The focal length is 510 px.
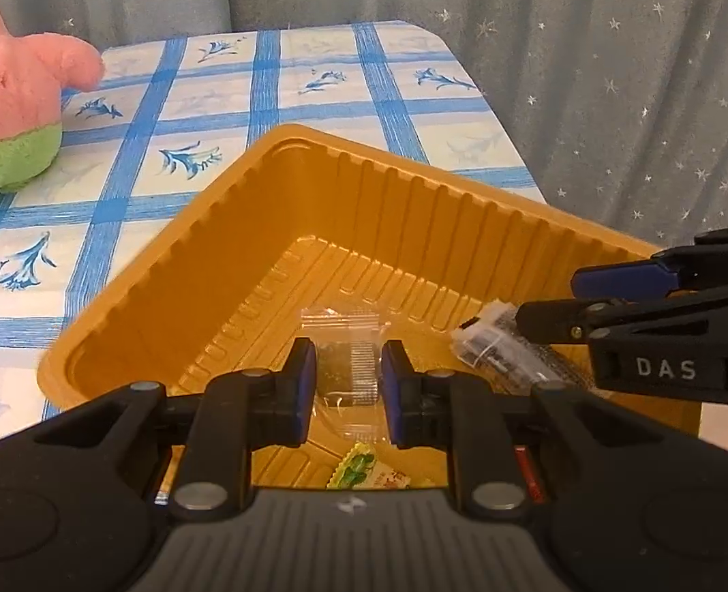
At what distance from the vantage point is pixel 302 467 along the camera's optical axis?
23.7cm

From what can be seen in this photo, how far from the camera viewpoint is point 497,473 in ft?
0.230

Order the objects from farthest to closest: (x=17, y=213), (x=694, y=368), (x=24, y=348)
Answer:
(x=17, y=213) → (x=24, y=348) → (x=694, y=368)

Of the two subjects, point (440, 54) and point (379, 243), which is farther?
point (440, 54)

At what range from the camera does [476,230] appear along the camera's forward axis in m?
0.275

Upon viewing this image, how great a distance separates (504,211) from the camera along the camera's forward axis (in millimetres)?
262

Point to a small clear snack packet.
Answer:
[343, 375]

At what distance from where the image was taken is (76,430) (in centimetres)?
7.8

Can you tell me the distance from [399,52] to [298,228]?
0.306 m

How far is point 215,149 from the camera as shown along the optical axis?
39.5cm

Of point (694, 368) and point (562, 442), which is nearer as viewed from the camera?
point (562, 442)

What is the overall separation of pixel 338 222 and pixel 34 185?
0.273 meters

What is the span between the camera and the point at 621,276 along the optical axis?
20.3 cm

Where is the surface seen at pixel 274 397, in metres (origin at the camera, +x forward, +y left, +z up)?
(0.102, 0.018, -0.021)

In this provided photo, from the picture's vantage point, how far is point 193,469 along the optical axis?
0.228 feet

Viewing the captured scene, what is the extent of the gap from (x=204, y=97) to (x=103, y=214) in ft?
0.573

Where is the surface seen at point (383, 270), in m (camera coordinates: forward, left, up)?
(0.313, -0.012, 0.016)

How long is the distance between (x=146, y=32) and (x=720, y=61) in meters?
1.011

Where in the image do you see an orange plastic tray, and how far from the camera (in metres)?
(433,217), 0.284 metres
